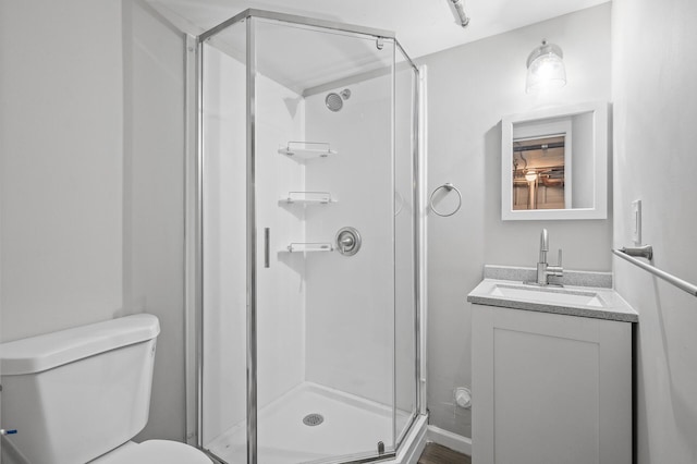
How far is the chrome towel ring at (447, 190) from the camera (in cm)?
189.8
